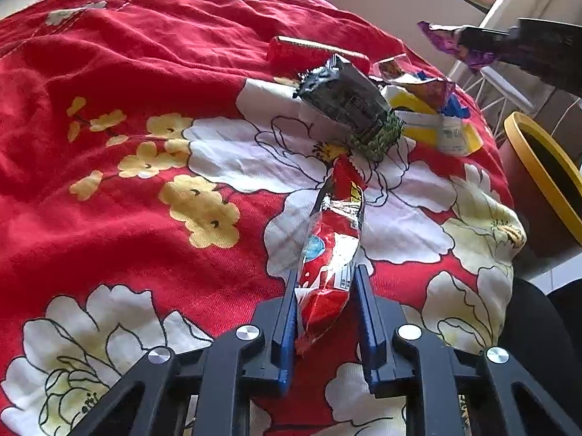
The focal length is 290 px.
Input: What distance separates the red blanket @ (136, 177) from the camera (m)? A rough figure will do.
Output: Looks like 0.12 metres.
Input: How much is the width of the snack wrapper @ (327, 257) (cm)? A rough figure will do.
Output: 2 centimetres or so.
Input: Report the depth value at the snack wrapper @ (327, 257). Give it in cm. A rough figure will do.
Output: Its depth is about 11 centimetres.
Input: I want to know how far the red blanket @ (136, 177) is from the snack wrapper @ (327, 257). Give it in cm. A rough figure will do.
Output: Around 10 centimetres.
